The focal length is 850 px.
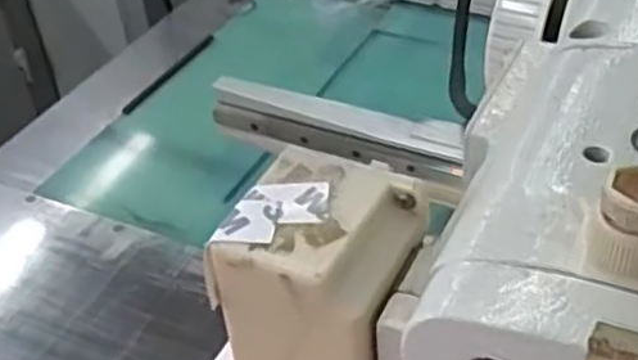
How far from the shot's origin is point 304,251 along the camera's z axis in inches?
8.45

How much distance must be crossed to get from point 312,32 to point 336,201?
1.836 ft

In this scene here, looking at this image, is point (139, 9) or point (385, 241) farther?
point (139, 9)

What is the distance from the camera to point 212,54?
30.48 inches

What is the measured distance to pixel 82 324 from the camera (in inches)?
20.70

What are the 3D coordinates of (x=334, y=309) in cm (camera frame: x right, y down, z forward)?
(0.4, 3.1, 21.0)

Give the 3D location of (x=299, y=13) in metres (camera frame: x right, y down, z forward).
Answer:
(-0.018, -0.155, 0.797)

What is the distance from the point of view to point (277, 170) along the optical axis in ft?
0.781

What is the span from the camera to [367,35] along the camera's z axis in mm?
770

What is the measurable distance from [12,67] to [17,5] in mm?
81

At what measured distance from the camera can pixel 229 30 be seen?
2.622 ft

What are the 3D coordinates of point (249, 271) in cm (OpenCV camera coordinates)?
(-1.7, 2.3, 21.7)

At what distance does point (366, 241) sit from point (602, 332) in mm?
66

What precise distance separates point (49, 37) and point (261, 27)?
18.15 inches

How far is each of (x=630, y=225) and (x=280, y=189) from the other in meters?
0.093

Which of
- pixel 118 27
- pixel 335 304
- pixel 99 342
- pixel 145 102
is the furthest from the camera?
pixel 118 27

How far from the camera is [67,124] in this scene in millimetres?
753

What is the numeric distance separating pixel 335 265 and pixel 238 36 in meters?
0.605

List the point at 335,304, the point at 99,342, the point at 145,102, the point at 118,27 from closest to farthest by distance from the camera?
the point at 335,304, the point at 99,342, the point at 145,102, the point at 118,27

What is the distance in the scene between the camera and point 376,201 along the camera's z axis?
22.7cm

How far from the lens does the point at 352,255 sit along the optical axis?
21.5 cm

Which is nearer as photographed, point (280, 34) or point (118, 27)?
point (280, 34)
